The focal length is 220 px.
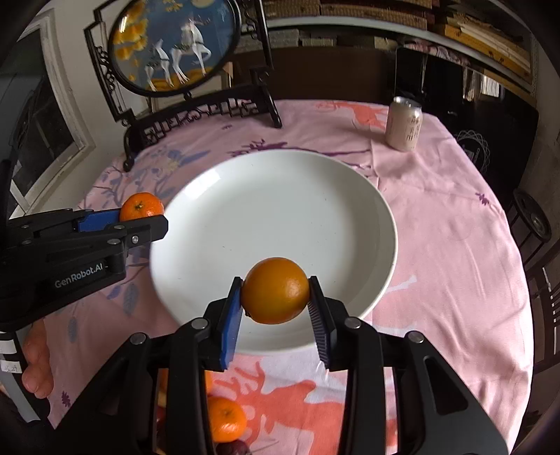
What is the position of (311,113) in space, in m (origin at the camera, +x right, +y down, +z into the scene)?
(0.082, -0.272, 0.455)

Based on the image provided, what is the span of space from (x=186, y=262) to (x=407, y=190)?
11.47 inches

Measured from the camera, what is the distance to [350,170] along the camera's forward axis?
24.8 centimetres

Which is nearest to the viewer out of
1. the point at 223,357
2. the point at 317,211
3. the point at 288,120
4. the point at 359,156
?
the point at 223,357

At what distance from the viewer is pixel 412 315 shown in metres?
0.158

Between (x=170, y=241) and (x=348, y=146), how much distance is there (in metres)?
0.314

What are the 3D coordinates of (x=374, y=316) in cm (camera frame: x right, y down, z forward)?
(8.7, 7.8, 16.7)

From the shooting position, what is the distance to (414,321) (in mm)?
155

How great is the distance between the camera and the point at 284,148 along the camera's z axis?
1.162 feet

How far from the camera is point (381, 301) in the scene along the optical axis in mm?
174

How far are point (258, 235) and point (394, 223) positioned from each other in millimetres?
144

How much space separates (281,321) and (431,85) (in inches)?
101.58

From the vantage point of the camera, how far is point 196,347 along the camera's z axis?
0.203 feet

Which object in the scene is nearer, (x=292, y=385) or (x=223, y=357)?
(x=223, y=357)

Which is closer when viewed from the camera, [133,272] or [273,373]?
[273,373]

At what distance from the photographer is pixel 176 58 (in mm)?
317

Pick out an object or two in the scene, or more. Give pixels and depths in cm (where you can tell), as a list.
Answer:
- framed deer screen (174, 51)
- drink can (404, 123): 28.4 cm

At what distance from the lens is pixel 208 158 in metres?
0.361
